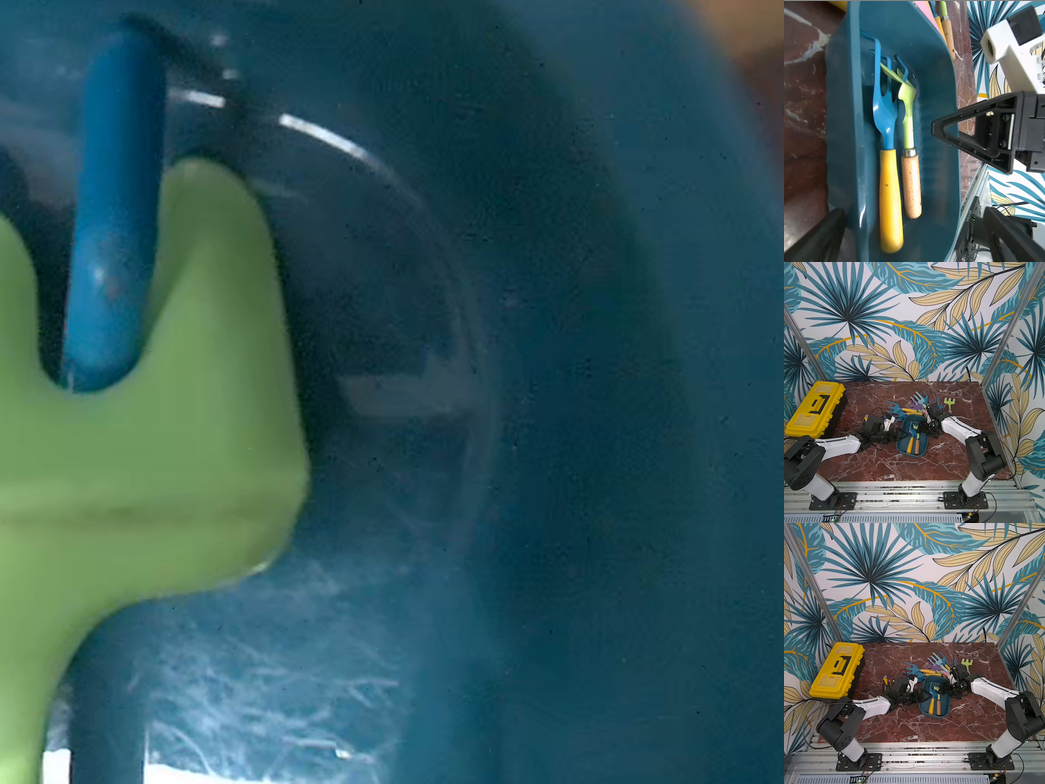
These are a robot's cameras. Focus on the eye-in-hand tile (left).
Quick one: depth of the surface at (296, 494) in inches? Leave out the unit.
4.1
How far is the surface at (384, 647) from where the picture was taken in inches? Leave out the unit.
4.9
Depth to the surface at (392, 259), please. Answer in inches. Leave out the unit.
4.6
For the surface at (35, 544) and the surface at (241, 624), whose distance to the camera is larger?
surface at (241, 624)
